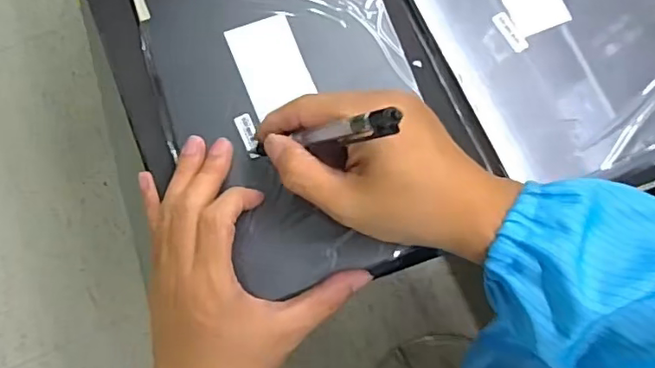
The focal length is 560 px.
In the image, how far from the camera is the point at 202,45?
374mm

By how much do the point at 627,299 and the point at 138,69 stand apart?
0.32m

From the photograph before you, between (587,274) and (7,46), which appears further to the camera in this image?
(7,46)

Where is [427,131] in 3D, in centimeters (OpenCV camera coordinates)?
(5.5, -3.1, 31.2)

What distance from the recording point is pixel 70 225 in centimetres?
101.3

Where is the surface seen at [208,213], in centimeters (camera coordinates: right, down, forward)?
(-7.1, 1.6, 33.3)

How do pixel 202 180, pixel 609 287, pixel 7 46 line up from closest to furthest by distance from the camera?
pixel 609 287 → pixel 202 180 → pixel 7 46

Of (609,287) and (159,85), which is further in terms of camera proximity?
(159,85)

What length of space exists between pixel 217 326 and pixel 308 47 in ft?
0.61

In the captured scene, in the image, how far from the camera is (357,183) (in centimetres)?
30.4

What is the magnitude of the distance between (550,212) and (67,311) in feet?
3.12

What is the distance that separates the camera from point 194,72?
0.37m

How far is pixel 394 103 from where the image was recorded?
1.023ft

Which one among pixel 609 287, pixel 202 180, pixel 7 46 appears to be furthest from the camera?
pixel 7 46

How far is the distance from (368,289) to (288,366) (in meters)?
0.19

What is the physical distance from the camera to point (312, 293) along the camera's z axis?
1.162 ft

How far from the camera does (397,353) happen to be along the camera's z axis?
1014 mm

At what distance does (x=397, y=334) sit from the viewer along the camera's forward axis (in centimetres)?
101.9

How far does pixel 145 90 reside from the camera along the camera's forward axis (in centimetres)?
37.3

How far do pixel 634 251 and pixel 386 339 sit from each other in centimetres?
77.3

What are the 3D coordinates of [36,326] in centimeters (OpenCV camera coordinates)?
(-50.5, 24.1, 98.5)

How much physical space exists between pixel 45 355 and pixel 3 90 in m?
0.49

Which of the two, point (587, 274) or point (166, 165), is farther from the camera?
point (166, 165)
